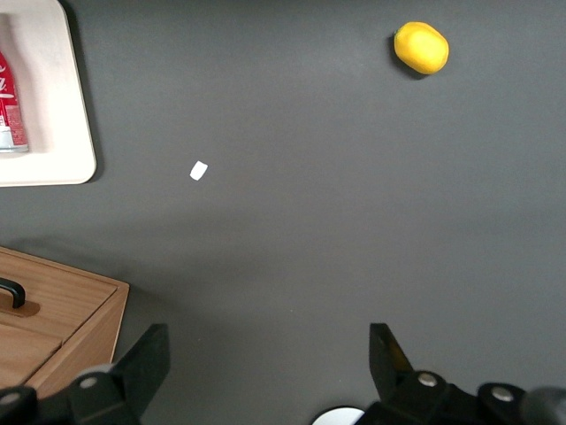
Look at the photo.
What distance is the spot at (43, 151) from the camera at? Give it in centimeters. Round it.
~52 centimetres.
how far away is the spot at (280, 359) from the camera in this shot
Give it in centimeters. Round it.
~64 centimetres.
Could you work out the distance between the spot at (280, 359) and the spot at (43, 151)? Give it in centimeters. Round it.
~53 centimetres.
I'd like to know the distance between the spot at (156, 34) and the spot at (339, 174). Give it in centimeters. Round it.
~34 centimetres.
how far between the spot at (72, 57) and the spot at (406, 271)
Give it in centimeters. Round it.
~62 centimetres.
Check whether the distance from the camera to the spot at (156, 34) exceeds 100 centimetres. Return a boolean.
False
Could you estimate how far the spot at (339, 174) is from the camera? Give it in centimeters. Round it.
~54 centimetres.
